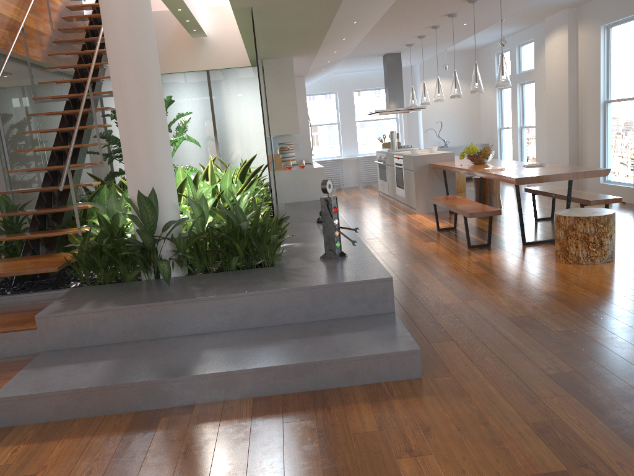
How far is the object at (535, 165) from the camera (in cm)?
587.1
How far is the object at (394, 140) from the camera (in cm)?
960.4
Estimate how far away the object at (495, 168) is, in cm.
589.5
